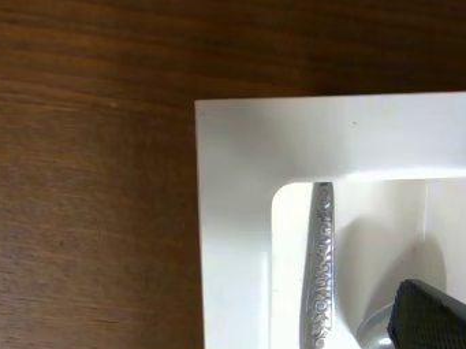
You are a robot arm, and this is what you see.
lateral delta fingertips to the spoon at column 373, row 340
No need to be exact.
Answer: 0.07 metres to the right
How far does the TCP still need to travel forward to reach the level of the spoon at column 373, row 340? No need to be exact.
Answer: 0.05 metres
How much up or down, in tool terms, separates the jaws' aim from the spoon at column 373, row 340? No need to be exact.
Answer: 0.07 metres down
